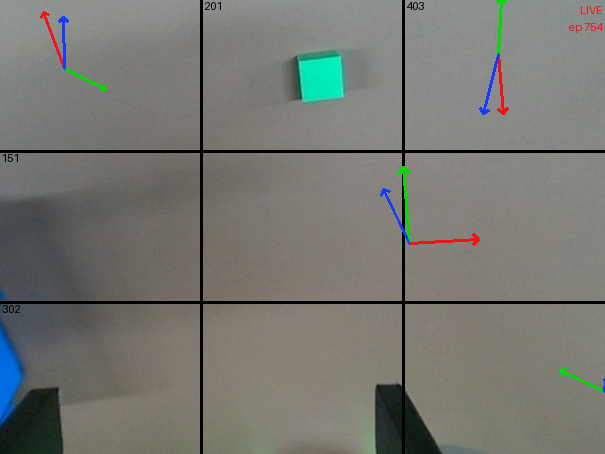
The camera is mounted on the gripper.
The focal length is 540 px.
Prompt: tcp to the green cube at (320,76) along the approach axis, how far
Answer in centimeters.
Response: 30.2 centimetres

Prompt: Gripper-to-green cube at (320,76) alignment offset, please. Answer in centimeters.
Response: 6.9 centimetres to the right, then 12.9 centimetres up

